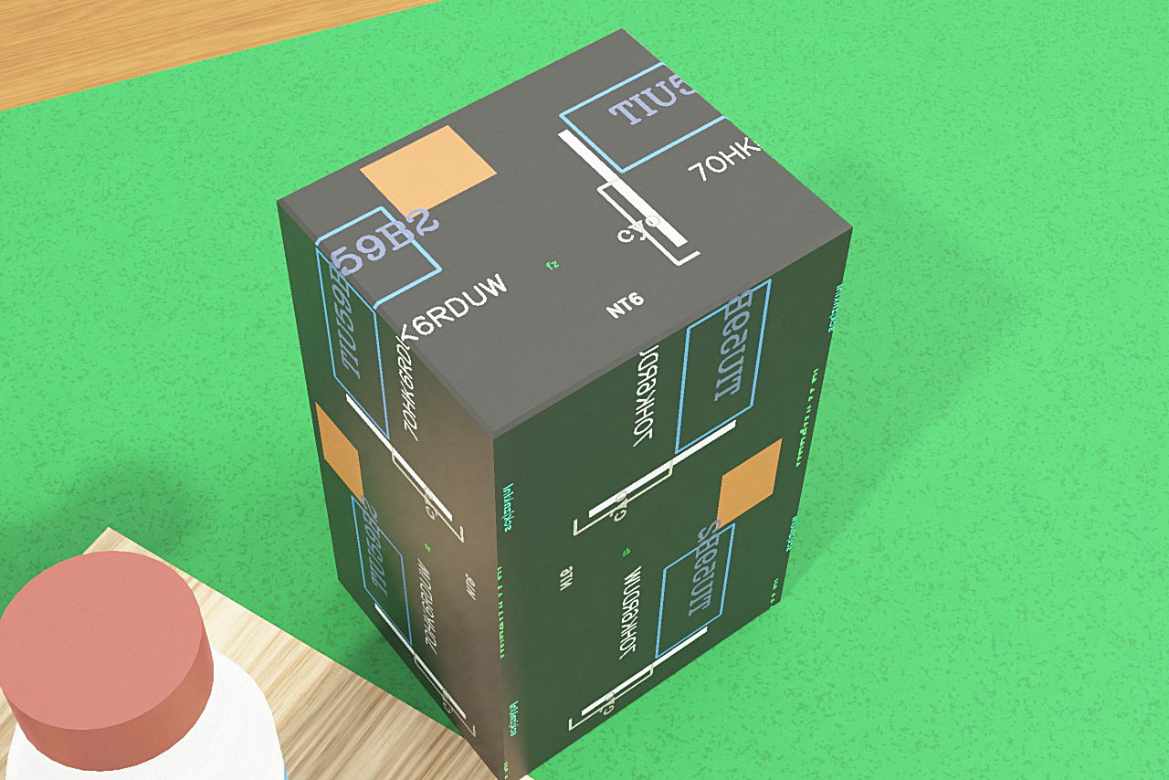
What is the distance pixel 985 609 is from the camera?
0.415 m

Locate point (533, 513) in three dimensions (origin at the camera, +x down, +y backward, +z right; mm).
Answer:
(21, -312, -9)

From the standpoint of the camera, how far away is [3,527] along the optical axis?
42.4 cm

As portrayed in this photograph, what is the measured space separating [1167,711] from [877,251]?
5.69 inches

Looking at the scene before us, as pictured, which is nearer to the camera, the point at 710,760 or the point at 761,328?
the point at 761,328

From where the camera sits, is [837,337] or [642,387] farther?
[837,337]

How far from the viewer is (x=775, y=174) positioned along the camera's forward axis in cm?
32.3

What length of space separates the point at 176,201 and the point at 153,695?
25.2 centimetres

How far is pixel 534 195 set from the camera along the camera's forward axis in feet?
1.046

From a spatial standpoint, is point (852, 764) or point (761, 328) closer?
point (761, 328)

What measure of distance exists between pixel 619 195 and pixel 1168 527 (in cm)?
18.4

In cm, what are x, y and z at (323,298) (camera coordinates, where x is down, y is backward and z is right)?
(-1.6, -32.3, -4.6)

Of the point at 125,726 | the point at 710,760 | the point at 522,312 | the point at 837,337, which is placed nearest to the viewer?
the point at 125,726

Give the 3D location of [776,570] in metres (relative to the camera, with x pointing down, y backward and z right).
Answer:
(0.040, -0.400, 0.042)

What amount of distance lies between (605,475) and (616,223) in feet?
0.144

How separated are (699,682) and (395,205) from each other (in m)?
0.141

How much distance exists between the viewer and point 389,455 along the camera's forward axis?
0.336 metres

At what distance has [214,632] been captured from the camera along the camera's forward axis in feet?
1.335

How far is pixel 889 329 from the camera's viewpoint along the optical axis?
466 mm

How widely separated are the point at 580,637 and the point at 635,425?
0.202 ft

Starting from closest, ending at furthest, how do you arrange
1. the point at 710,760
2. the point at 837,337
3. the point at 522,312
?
the point at 522,312 < the point at 710,760 < the point at 837,337

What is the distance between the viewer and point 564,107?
33.3 centimetres

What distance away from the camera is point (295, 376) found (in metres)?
0.453
